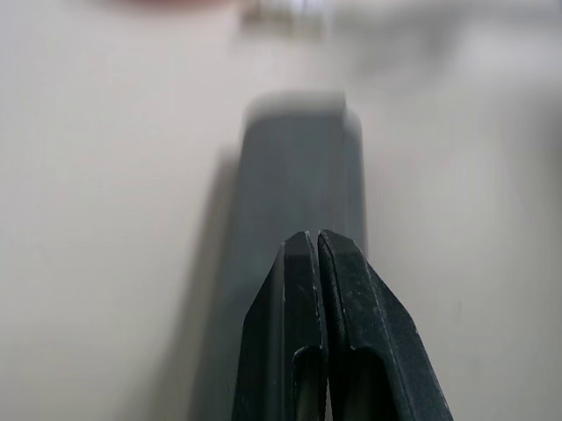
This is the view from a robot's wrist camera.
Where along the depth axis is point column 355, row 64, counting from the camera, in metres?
roughly 0.24 m
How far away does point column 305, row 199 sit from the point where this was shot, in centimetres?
roughly 14 cm
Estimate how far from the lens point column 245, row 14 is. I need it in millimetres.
roughly 274 mm
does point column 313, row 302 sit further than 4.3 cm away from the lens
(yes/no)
yes
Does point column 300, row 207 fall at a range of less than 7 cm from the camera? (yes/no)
no
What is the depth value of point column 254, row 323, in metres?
roughly 0.06 m
